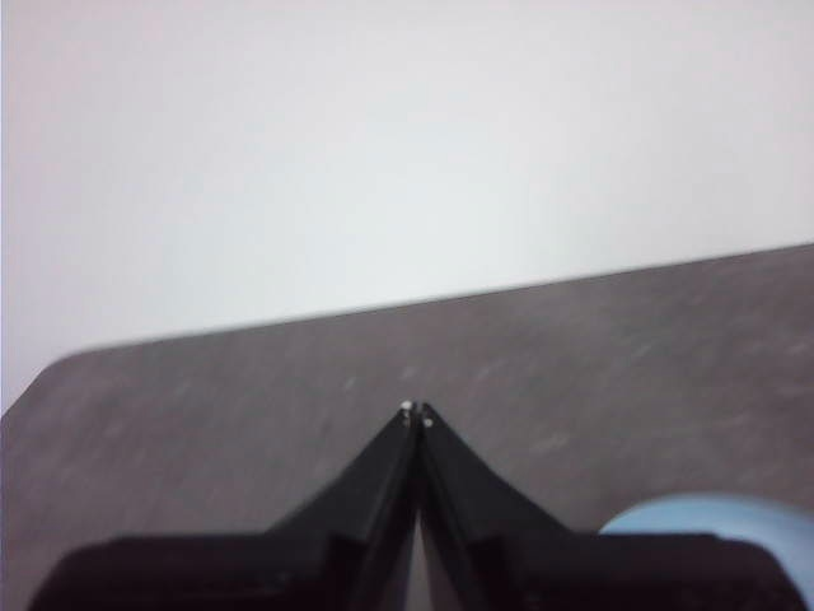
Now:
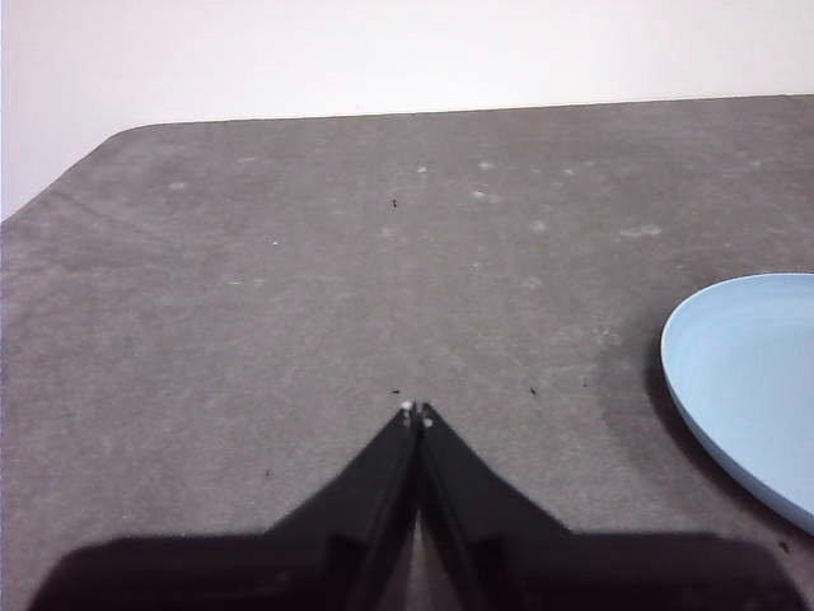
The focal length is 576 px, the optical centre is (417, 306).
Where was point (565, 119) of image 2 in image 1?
[462, 314]
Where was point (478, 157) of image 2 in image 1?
[388, 370]
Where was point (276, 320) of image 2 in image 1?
out of view
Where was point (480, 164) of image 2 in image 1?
[389, 380]
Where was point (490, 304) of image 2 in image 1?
hidden
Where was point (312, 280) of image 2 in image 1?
hidden
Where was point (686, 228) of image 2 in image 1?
[571, 441]
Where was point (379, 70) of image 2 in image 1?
[291, 288]
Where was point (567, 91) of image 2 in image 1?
[461, 285]
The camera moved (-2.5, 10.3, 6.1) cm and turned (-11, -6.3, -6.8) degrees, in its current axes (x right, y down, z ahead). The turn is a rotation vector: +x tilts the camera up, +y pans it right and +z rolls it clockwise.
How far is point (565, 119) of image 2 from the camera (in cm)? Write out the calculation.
Same point in image 1: (462, 314)
Lens distortion: small
Corrected for the turn = (462, 314) rotated by (11, 6.3, 6.8) degrees = (533, 211)
Shift in y = 211 - 119 = 92 px
Pixels from centre = 211 - 306 = -95 px
Depth = (focal length * move down - pixels from centre * move ahead) / shift = (576 * 10.3 - (-95) * 6.1) / 92 = (5932.8 - (-579.5)) / 92 = 6512.3 / 92 = 70.8 cm
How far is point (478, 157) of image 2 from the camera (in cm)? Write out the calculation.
Same point in image 1: (388, 370)
Lens distortion: small
Corrected for the turn = (388, 370) rotated by (11, 6.3, 6.8) degrees = (451, 259)
Shift in y = 259 - 157 = 102 px
Pixels from centre = 259 - 306 = -47 px
Depth = (focal length * move down - pixels from centre * move ahead) / shift = (576 * 10.3 - (-47) * 6.1) / 102 = (5932.8 - (-286.7)) / 102 = 6219.5 / 102 = 61.0 cm
